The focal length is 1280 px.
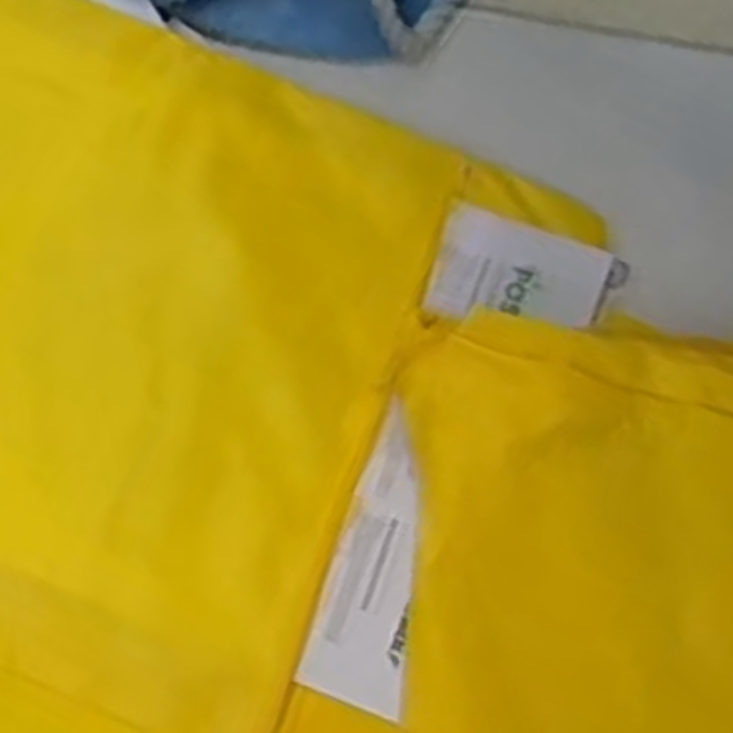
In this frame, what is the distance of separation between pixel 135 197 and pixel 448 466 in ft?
0.568

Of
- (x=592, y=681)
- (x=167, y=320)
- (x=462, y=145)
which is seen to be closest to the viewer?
(x=592, y=681)

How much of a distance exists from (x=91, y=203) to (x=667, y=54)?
271 millimetres

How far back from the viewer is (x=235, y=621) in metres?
0.487

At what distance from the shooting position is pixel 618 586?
46.8cm

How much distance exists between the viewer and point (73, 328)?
0.502m

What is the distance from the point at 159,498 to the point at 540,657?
154mm

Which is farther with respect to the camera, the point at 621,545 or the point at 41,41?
the point at 41,41

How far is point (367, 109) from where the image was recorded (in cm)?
55.9

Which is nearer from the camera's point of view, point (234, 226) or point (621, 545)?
point (621, 545)

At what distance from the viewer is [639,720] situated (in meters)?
0.463

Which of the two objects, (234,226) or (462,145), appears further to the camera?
(462,145)

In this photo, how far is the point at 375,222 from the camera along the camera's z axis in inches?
21.13

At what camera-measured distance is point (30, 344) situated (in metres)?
0.498

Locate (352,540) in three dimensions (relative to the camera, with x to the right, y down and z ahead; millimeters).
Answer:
(-6, 68, 500)

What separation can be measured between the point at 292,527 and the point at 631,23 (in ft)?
0.933

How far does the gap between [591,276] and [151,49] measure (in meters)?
0.207

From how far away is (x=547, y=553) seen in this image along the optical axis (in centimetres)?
45.7

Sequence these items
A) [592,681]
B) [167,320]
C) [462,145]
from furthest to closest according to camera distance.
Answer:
[462,145] > [167,320] > [592,681]

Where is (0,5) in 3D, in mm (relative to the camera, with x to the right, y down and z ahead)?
(-155, -153, 527)

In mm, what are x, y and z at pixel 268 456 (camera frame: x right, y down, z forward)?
(-39, 35, 501)

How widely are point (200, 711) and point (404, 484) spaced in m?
0.117

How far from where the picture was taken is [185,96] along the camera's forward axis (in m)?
0.524
